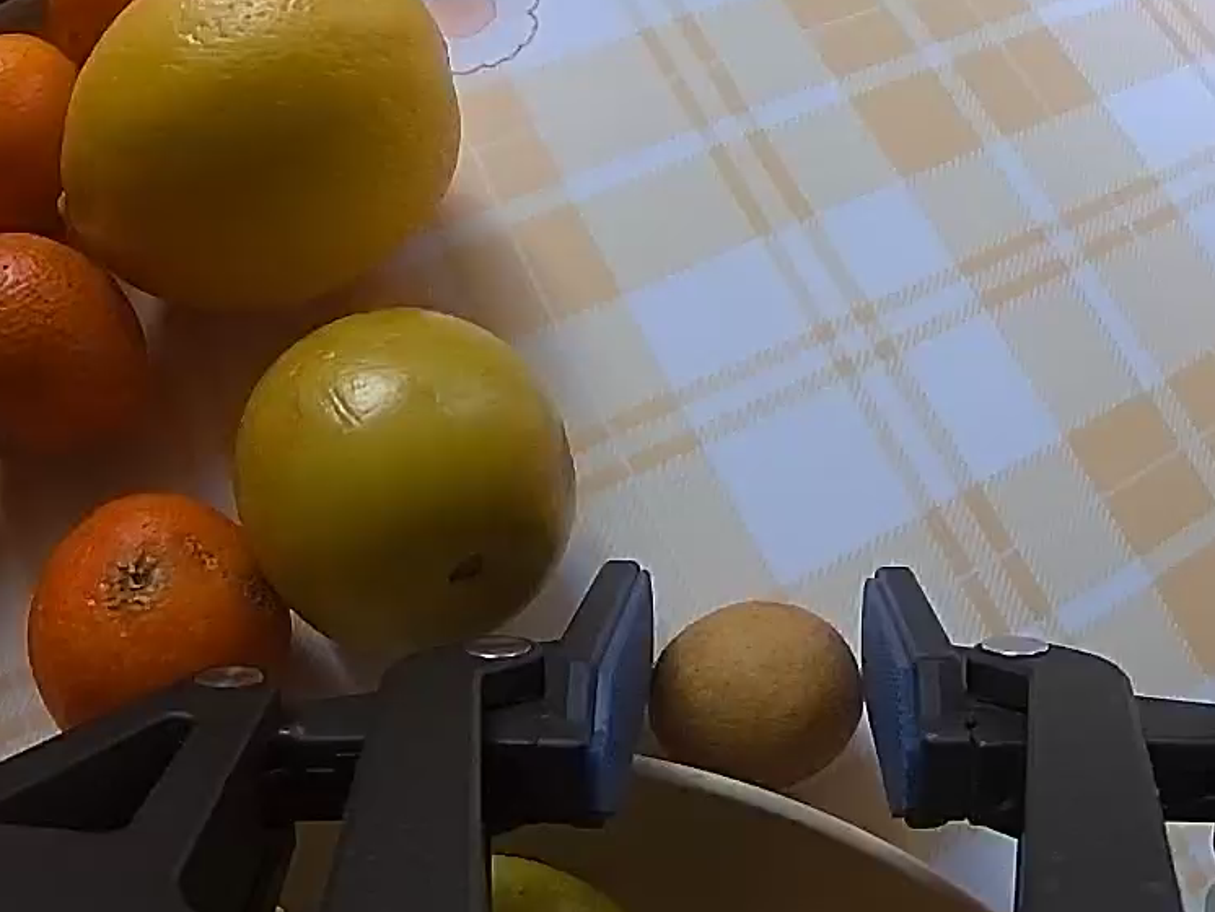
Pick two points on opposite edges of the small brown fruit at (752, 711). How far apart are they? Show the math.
Real size ≈ 2.4 cm
Edge pixels: (732, 777), (785, 604)
Size in the image = √((785 − 732)² + (777 − 604)²) = 181 px
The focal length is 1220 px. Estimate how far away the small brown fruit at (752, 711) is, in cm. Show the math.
Depth = focal length × real size / size in the image = 1220 × 2.4 / 181 = 16.2 cm
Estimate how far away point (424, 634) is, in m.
0.15
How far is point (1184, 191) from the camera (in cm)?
22.9
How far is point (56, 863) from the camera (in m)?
0.06
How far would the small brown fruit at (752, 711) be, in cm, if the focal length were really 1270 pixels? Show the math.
Depth = focal length × real size / size in the image = 1270 × 2.4 / 181 = 16.8 cm
